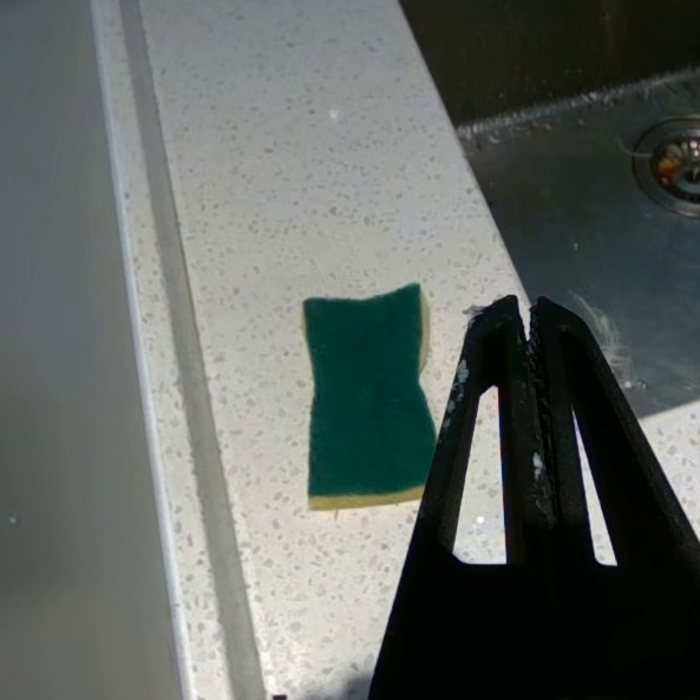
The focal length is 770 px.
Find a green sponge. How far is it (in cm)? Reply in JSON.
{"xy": [368, 334], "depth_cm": 35.6}
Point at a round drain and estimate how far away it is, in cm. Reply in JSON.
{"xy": [699, 169], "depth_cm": 70.3}
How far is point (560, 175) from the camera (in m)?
0.70
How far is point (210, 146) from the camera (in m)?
0.42
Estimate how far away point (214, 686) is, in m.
0.25
